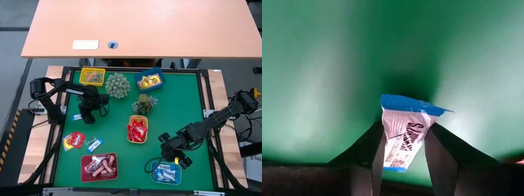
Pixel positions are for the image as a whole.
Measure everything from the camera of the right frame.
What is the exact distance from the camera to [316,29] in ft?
0.217

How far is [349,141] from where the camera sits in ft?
0.421

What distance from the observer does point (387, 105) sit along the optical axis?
0.291 ft

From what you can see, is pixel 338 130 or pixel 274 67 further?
pixel 338 130

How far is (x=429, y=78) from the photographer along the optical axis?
0.086 m

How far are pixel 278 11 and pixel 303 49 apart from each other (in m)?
0.016

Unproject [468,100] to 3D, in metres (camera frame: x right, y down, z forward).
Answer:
(0.041, 0.002, 0.099)

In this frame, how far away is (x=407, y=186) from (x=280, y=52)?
18.1cm

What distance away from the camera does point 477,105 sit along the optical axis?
0.102 m

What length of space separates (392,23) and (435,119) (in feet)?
0.175

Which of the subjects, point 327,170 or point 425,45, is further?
point 425,45

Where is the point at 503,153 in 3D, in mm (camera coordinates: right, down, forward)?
(89, 45, 147)

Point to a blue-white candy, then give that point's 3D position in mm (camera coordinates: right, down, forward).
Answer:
(403, 134), at (6, 20, 97)

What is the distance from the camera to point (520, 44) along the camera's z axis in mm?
75

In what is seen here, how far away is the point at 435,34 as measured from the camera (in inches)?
2.77

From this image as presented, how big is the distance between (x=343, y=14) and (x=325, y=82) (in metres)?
0.036

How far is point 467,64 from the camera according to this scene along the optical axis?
0.081 meters

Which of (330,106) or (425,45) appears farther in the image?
(330,106)
